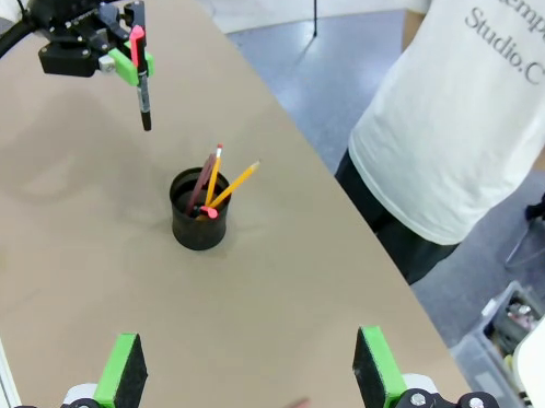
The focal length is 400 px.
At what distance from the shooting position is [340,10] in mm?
2774

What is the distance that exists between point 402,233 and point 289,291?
39.0 cm

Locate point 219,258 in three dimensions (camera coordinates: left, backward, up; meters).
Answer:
(0.078, -0.580, -0.081)

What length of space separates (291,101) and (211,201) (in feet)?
5.65

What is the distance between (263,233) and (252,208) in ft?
0.15

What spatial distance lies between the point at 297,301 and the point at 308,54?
213.9cm

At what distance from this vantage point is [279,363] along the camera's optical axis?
514 millimetres

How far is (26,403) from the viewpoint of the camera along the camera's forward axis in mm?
417

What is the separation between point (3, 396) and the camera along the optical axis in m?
0.51

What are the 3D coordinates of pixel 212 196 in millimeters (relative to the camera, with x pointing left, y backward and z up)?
(80, -534, 11)

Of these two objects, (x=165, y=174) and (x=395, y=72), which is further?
(x=395, y=72)

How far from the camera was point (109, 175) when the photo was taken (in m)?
0.62

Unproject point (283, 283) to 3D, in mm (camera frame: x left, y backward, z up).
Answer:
(-18, -577, -117)

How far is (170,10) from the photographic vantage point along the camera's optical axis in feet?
2.91

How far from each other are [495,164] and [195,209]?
1.643ft

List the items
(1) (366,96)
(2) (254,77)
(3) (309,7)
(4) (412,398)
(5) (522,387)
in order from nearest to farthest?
(4) (412,398) → (5) (522,387) → (2) (254,77) → (1) (366,96) → (3) (309,7)

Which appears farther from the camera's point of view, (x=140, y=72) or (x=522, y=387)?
(x=522, y=387)

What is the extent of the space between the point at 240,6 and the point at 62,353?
266.6 cm

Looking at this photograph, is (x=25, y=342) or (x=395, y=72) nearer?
(x=25, y=342)

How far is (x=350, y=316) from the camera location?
22.27 inches

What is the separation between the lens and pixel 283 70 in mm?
2266

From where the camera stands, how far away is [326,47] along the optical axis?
2.46 meters

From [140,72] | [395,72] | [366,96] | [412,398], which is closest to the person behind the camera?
[412,398]
